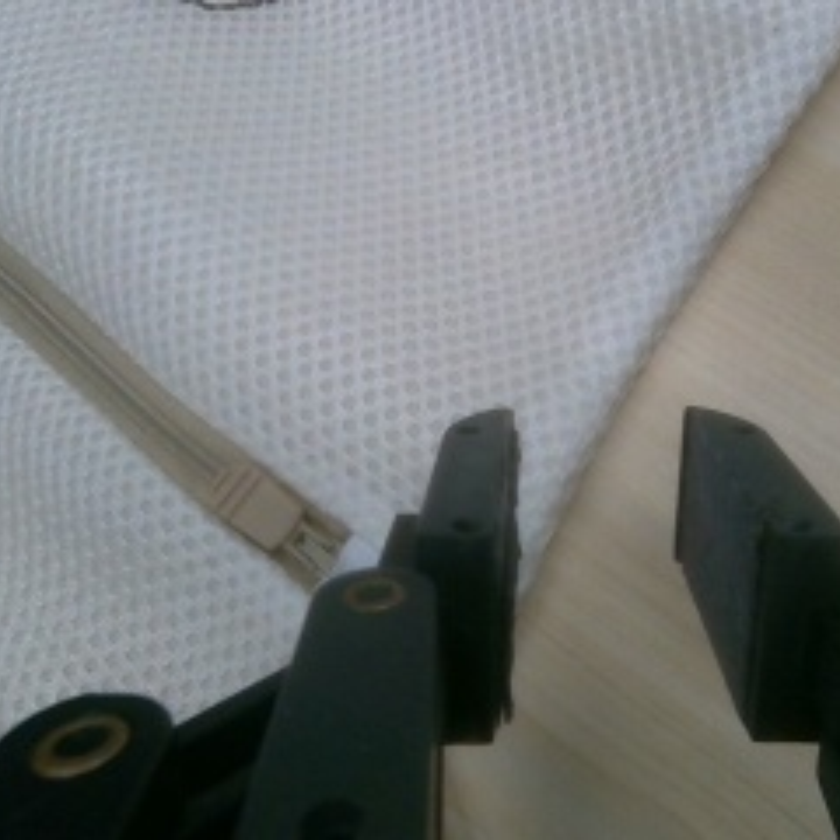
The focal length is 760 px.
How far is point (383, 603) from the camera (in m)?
0.068
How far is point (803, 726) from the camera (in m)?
0.076
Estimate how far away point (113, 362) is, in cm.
15.0
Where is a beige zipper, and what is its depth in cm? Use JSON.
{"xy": [232, 484], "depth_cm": 13.5}
